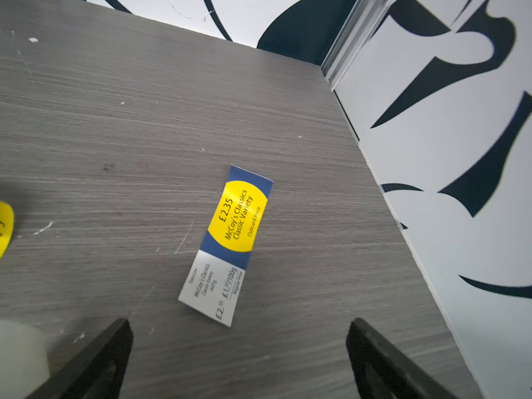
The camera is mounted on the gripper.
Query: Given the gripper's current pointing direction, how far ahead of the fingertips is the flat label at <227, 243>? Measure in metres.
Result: Estimated 0.083 metres.
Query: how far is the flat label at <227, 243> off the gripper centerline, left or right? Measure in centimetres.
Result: 1.4 centimetres left.
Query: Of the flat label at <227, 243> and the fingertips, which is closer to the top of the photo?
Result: The flat label at <227, 243> is nearer the top of the photo than the fingertips.
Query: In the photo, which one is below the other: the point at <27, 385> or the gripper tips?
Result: In the photo, the point at <27, 385> is below the gripper tips.
